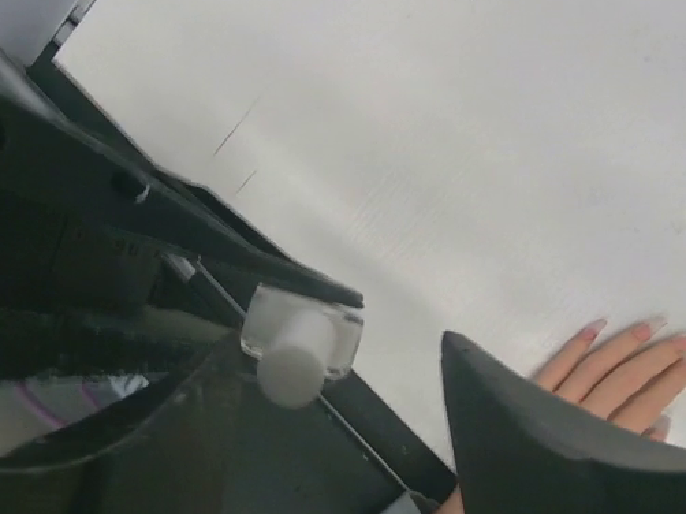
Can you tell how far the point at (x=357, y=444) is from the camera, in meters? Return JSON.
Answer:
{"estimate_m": 0.397}
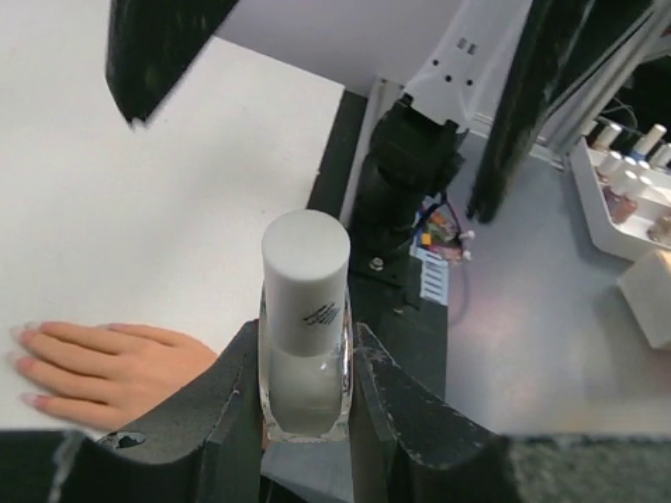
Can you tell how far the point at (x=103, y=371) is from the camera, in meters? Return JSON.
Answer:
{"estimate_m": 0.379}
